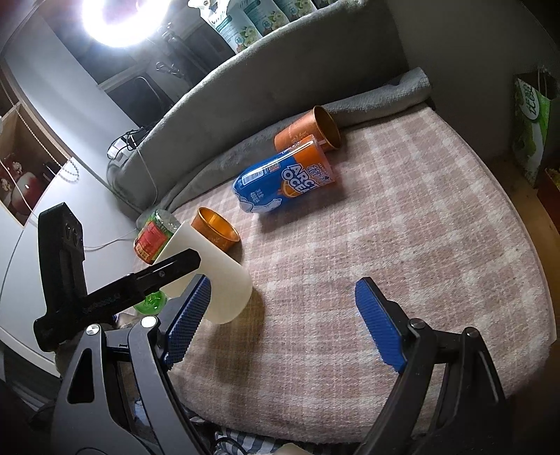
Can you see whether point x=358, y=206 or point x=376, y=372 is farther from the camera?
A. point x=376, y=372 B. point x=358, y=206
B.
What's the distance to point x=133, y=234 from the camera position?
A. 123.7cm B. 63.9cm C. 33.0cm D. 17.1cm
B.
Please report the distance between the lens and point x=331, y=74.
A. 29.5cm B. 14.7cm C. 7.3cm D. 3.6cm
A.
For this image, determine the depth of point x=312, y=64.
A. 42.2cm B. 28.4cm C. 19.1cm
B.
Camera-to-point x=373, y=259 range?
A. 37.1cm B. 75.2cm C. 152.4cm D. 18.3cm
D.
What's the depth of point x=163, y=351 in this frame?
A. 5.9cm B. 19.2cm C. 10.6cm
A.
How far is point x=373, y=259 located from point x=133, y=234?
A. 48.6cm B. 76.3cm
B.
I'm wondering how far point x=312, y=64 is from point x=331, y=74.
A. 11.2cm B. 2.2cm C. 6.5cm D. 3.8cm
D.
